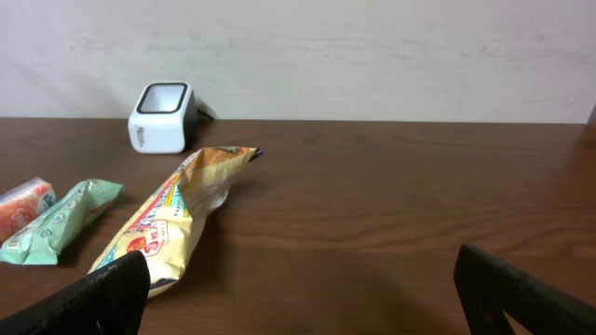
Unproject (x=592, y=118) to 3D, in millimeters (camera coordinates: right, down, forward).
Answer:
(582, -93, 587)

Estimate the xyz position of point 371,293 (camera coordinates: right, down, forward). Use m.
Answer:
(0.070, 0.117, 0.276)

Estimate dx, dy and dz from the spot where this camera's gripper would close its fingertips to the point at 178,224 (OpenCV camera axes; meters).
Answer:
(-0.096, 0.013, 0.152)

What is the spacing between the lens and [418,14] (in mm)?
500

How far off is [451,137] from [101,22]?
2.147 feet

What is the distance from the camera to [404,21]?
0.51 metres

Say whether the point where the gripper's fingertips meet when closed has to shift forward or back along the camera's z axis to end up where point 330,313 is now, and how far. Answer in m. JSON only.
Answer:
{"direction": "forward", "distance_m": 0.166}

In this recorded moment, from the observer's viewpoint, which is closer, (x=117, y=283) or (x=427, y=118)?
(x=117, y=283)

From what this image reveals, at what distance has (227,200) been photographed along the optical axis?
1.302 ft

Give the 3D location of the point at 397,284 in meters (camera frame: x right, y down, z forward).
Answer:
(0.097, 0.112, 0.285)

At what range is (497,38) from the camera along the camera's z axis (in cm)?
51.7

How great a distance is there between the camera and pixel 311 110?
1.959 feet

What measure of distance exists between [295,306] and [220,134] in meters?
0.38

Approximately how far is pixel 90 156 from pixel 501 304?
0.58 m

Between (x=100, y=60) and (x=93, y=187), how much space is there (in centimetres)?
33.4

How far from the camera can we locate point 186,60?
0.55 meters

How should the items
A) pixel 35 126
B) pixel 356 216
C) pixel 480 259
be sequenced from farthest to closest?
pixel 35 126
pixel 356 216
pixel 480 259

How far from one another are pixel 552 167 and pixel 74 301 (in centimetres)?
59.7

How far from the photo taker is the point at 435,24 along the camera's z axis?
50.8 centimetres

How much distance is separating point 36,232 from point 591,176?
0.71 metres

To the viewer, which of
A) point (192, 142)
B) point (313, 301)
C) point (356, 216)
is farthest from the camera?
point (192, 142)

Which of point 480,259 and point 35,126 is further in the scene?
point 35,126

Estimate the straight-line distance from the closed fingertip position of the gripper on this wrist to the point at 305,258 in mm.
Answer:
226

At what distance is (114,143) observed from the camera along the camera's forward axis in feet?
1.78

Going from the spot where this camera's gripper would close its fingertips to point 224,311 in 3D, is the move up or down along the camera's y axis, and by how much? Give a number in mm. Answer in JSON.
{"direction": "down", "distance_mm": 92}

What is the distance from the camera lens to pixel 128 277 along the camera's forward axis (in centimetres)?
8.2
